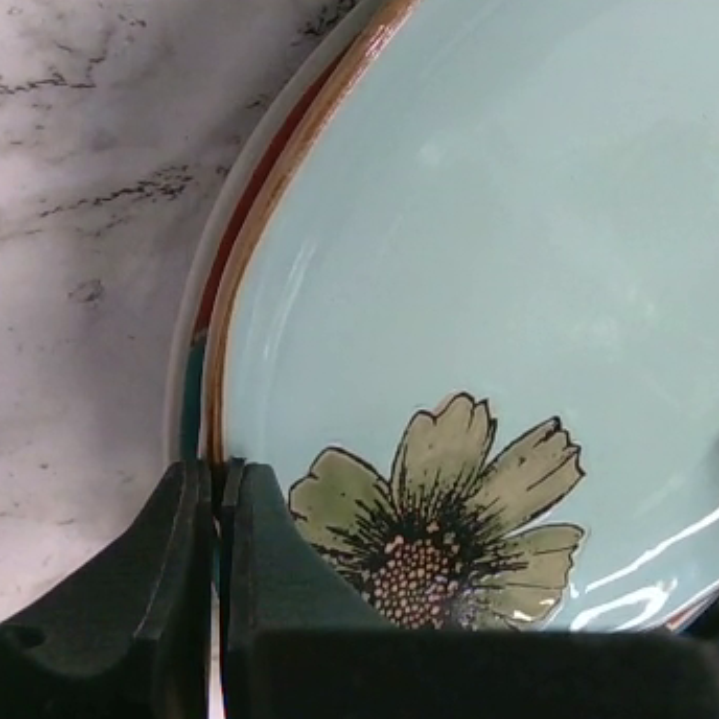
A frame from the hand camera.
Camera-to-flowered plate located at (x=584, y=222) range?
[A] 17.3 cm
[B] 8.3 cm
[A] 17.3 cm
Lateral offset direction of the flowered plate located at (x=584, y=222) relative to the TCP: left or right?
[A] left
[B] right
[B] right
